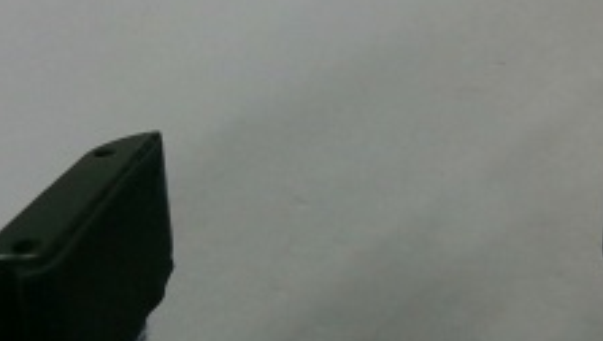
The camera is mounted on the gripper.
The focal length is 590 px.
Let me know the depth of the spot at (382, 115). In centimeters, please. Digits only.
16.0
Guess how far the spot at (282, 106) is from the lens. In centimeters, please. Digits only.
16.7
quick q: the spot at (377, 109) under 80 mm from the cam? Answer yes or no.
No.
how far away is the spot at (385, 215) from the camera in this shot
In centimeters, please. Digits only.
14.7
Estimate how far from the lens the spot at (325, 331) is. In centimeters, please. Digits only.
13.8
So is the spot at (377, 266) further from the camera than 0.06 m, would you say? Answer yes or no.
Yes.
